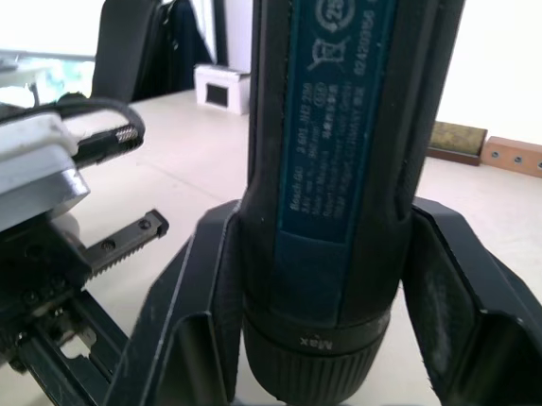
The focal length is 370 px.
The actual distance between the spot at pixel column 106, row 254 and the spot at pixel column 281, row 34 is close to 12.5 centimeters.
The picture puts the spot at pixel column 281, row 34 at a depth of 6.0 centimeters.
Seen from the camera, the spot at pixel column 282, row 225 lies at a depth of 7.0 centimeters.
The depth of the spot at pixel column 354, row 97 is 5.9 centimeters.
